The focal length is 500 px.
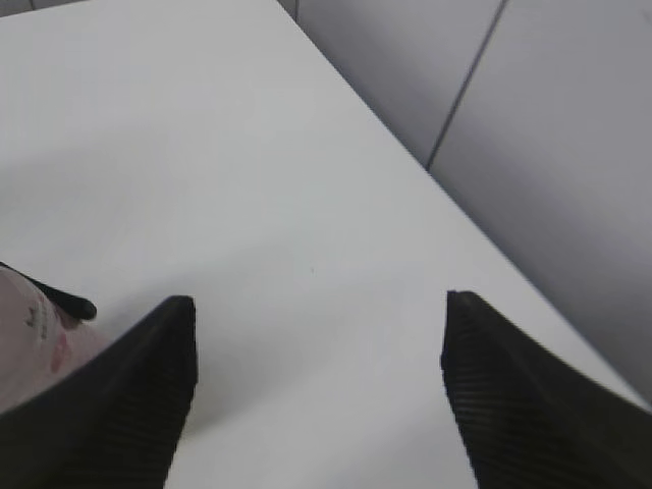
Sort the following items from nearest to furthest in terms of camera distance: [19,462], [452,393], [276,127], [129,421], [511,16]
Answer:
[19,462], [129,421], [452,393], [511,16], [276,127]

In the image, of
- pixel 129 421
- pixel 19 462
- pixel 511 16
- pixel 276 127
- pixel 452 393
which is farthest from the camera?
pixel 276 127

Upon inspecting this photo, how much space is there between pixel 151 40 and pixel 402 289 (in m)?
0.477

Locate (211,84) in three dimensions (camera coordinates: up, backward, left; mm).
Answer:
(175, -617, 144)

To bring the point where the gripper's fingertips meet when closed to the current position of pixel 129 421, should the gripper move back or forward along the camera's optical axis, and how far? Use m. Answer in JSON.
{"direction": "back", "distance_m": 0.040}

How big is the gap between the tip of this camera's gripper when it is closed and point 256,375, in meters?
0.303

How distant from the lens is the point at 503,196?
0.572 m

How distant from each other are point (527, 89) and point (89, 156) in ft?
1.491

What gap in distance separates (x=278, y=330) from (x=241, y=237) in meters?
0.104

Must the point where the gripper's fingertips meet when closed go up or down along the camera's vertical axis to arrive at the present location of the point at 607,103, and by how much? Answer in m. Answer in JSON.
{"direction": "up", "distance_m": 0.129}

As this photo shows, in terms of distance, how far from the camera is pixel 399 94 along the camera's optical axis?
67.5 cm

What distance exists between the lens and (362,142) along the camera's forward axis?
569mm

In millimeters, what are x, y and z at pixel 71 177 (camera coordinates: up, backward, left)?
(50, -518, 264)

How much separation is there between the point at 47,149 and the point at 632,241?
58.7cm

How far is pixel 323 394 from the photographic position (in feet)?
1.300

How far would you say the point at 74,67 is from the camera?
623 millimetres

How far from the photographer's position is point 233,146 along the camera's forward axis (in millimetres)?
555

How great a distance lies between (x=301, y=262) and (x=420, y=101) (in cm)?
29.7

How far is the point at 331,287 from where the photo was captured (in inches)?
17.89

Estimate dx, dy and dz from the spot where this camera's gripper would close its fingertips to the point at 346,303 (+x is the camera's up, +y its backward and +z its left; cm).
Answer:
(-4.3, -32.5, -1.8)

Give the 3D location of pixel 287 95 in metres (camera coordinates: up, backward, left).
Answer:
(0.160, -0.611, 0.050)

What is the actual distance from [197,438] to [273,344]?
0.090 meters

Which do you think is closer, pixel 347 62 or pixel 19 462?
pixel 19 462

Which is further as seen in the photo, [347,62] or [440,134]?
[347,62]

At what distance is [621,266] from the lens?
47.1 centimetres

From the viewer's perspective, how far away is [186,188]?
0.517 meters

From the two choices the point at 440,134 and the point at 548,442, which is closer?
the point at 548,442
